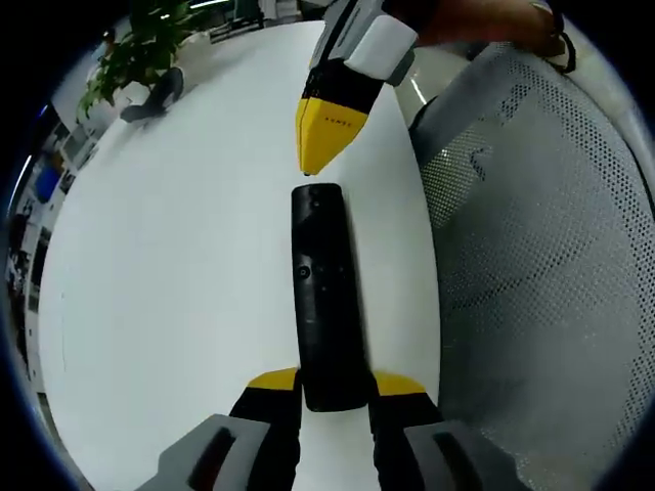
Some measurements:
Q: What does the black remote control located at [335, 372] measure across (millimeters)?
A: 34 millimeters
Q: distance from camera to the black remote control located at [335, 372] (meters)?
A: 0.104 meters
